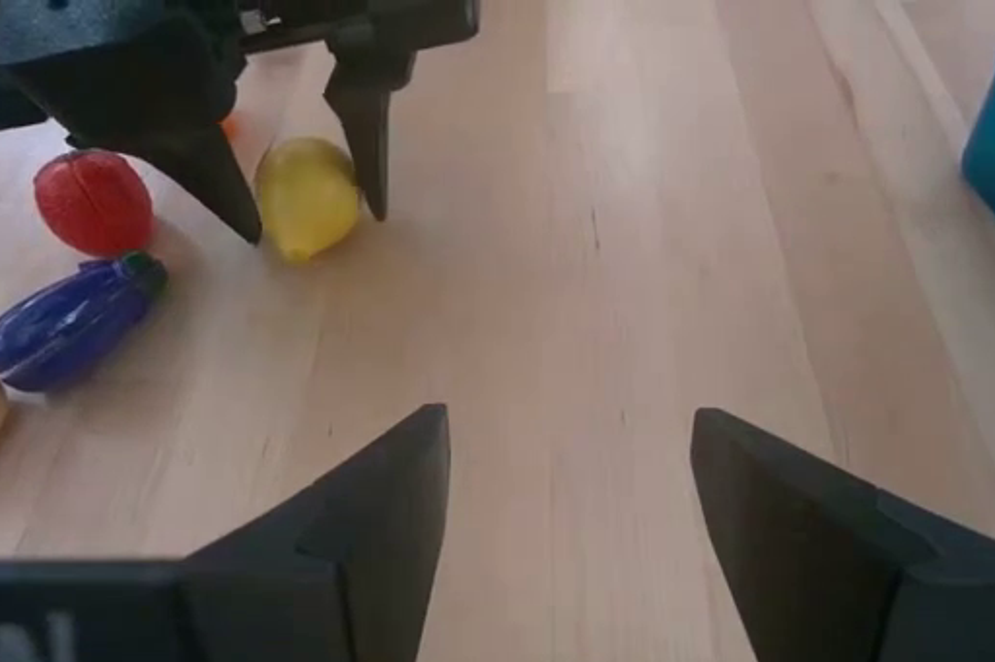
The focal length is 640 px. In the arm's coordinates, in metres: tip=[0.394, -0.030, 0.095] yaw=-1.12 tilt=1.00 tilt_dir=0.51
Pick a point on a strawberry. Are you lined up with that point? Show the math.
Strawberry: at (90, 200)
Where the gripper would land if it went straight down: (577, 610)
Offset right in the image ≈ -0.198 m
Offset up in the image ≈ 0.162 m
Image right, in the arm's axes = (cos(yaw), sin(yaw)) = (cos(-1.12), sin(-1.12)) = (0.436, -0.900)
Image up, in the arm's axes = (-sin(yaw), cos(yaw)) = (0.900, 0.436)
Move = offset right * image right + offset up * image up = -0.198 * (0.436, -0.900) + 0.162 * (0.900, 0.436) = (0.059, 0.249) m
Target = tip + move = (0.394, -0.030) + (0.059, 0.249) = (0.453, 0.219) m
Length of the move = sqrt(0.059^2 + 0.249^2) = 0.256 m
Lined up (within 0.02 m)? 0.256 >= 0.02, so no
